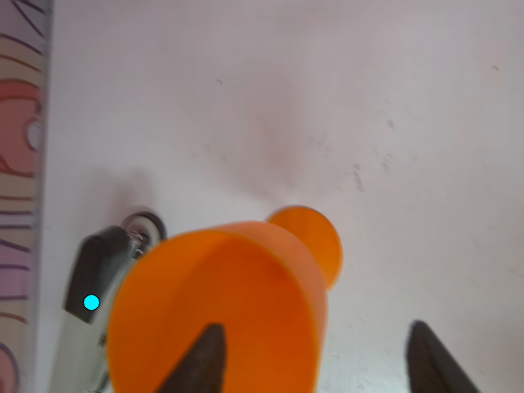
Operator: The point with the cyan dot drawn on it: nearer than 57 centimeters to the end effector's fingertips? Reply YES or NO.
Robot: YES.
